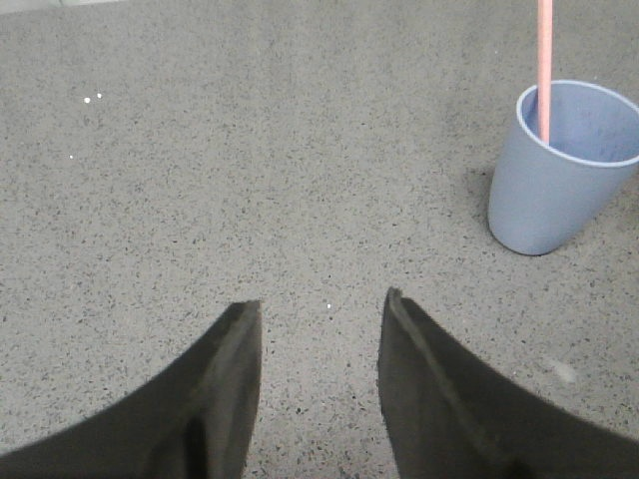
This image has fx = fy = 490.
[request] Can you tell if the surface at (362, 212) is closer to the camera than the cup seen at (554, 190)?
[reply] nope
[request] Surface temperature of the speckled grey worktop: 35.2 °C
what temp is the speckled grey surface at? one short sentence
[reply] The speckled grey surface is at 35.2 °C.
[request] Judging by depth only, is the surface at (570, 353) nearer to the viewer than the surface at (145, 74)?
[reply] yep
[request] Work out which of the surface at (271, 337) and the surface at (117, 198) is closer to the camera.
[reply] surface at (271, 337)
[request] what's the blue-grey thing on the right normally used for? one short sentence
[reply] It's normally used for holding drinks.
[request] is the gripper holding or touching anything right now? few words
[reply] Nothing, it's empty
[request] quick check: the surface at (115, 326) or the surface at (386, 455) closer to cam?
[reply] surface at (386, 455)
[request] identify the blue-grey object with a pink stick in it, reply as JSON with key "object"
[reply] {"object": "cup"}
